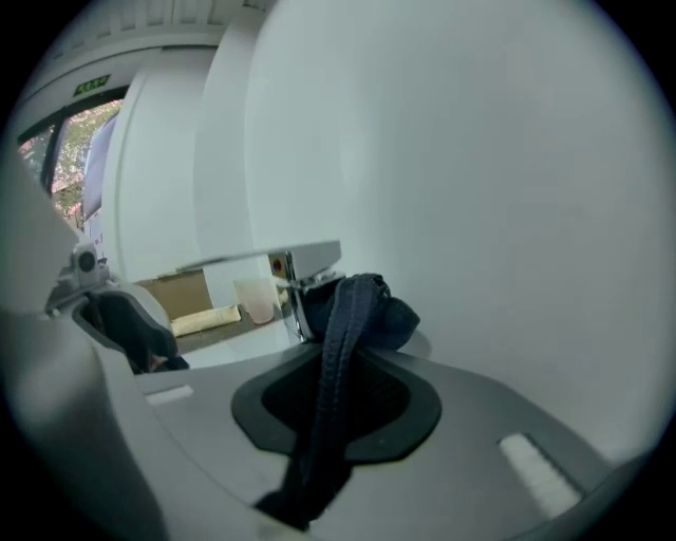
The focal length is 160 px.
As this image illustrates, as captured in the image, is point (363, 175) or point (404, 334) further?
point (363, 175)

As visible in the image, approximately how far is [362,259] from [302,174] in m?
0.17

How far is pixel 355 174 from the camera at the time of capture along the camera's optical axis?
0.15 m

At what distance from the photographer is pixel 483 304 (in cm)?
8.6

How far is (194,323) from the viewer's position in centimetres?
31.7

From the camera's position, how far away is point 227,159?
1.456ft

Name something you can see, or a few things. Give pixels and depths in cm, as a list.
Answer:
- dark blue cloth (353, 316): 10.2 cm

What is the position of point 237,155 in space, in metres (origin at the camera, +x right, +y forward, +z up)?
(-0.381, 0.462, 0.416)

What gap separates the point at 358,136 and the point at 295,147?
14.6 centimetres

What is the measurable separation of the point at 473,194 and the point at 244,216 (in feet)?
2.04

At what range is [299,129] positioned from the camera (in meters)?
0.20

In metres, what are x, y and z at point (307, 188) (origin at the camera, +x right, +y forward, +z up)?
(-0.046, 0.218, 0.116)

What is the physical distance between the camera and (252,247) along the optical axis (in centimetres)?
54.1

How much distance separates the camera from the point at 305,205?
0.761 feet

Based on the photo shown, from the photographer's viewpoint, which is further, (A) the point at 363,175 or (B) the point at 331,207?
(B) the point at 331,207

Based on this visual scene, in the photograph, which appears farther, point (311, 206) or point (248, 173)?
point (248, 173)

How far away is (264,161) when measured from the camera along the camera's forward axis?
331mm

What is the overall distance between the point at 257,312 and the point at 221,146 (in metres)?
0.60
